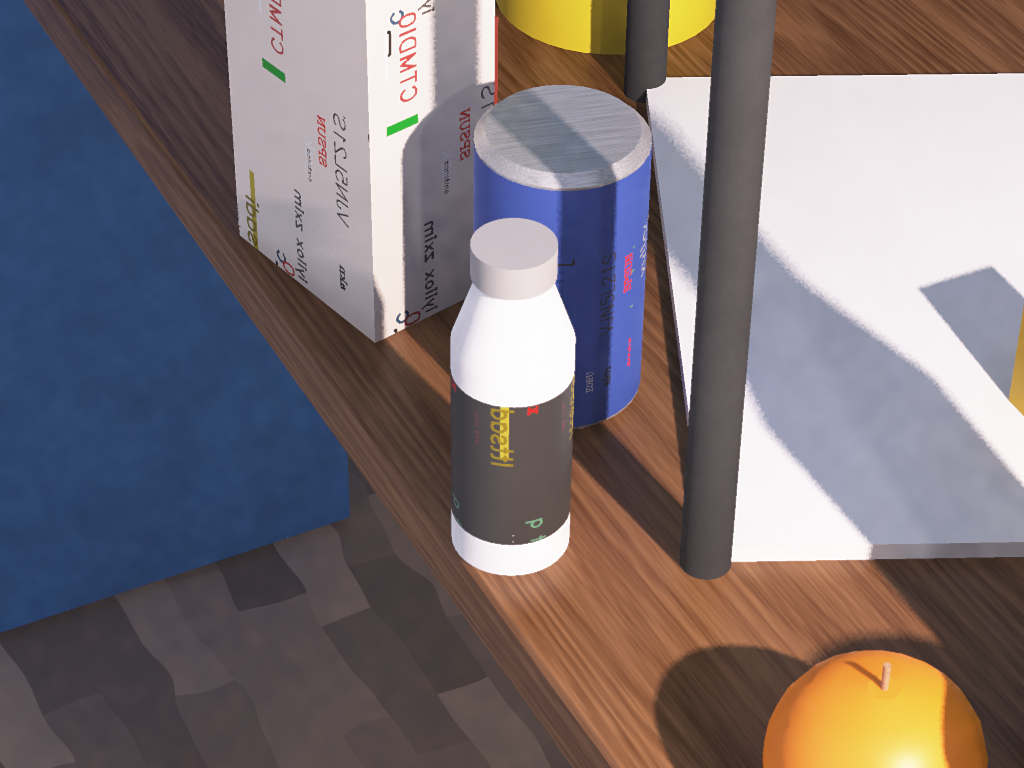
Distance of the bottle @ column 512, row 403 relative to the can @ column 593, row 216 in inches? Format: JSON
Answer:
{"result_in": 3.5}
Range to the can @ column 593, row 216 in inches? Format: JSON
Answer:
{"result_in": 40.0}
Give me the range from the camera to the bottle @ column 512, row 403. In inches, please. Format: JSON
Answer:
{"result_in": 38.1}
